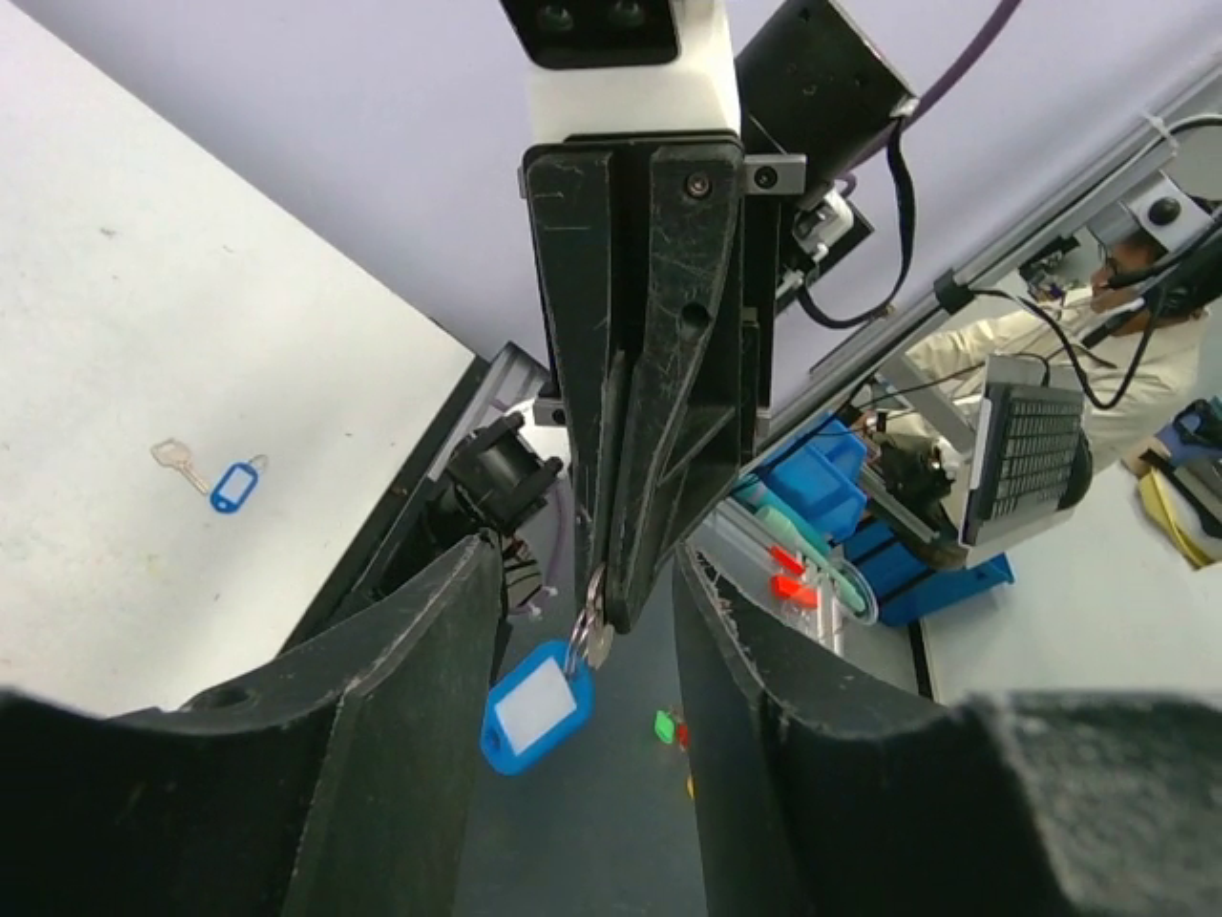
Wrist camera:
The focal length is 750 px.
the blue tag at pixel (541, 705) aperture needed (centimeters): 2
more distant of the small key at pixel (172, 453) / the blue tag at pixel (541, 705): small key
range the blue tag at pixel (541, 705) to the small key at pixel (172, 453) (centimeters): 49
